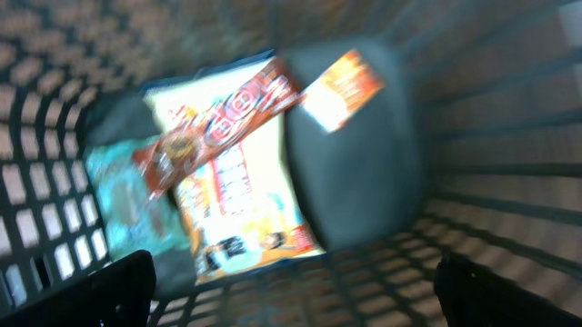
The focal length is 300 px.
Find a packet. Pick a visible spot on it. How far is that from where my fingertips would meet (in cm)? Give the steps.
Where the fingertips would meet: pixel (290, 268), depth ≈ 9.5 cm
Packet: pixel (219, 126), depth ≈ 28.7 cm
Forward = object depth − fingertip depth = 28.7 − 9.5 = 19.2 cm
Right of the fingertips ≈ -7.1 cm
Down from the fingertips ≈ -7.0 cm
Distance = √(forward² + right² + down²) = √(19.2² + (-7.1)² + (-7.0)²) = 21.6 cm
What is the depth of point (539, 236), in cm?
21.4
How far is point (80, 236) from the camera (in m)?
0.270
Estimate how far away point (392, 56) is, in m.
0.337
